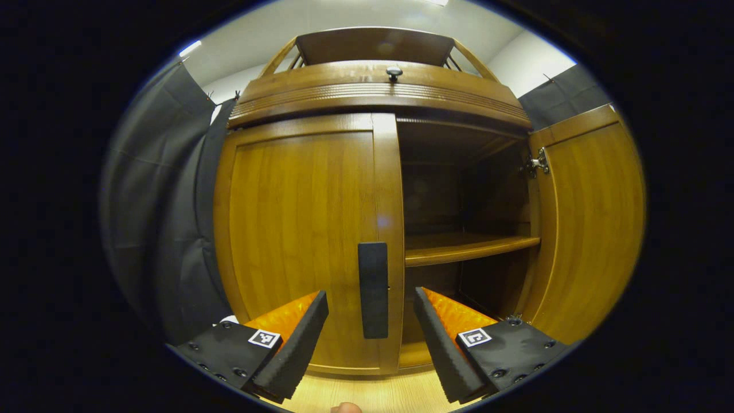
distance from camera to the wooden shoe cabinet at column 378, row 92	0.212 metres
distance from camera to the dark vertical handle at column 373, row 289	0.187 metres
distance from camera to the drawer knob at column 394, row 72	0.200 metres
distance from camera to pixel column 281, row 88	0.212 metres
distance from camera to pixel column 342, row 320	0.198 metres
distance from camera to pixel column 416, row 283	0.552 metres
